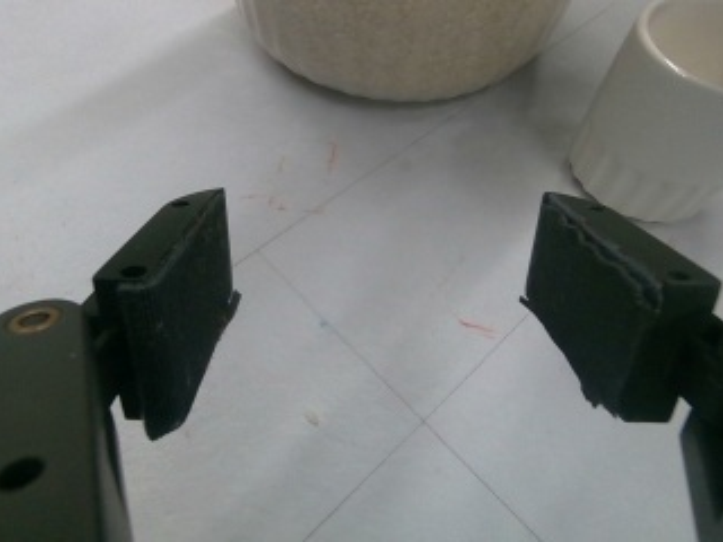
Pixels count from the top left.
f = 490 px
range offset pixel [450, 28] behind pixel [710, 380] (mm)	121
pixel [516, 324] distance from viewpoint (mm)	187
depth reading for pixel [84, 161] (mm)	218
distant one of pixel [303, 491], pixel [398, 66]	pixel [398, 66]
pixel [116, 342] range from camera (mm)	79
